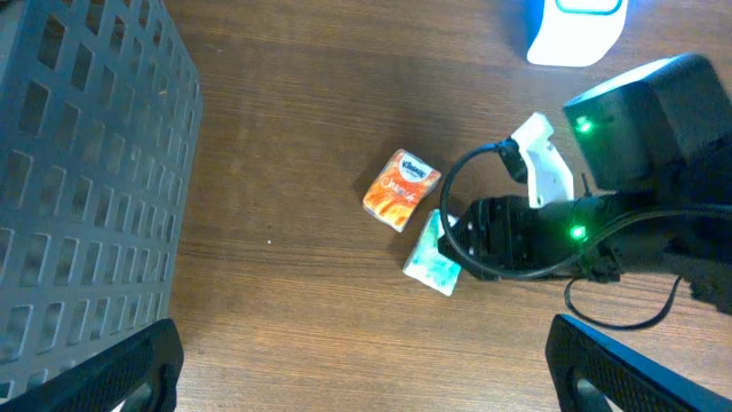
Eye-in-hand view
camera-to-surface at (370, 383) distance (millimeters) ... 381
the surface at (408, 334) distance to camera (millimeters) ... 392
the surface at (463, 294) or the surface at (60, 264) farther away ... surface at (463, 294)
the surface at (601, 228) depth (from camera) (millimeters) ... 228
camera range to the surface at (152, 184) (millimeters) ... 324
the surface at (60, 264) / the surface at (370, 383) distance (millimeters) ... 288
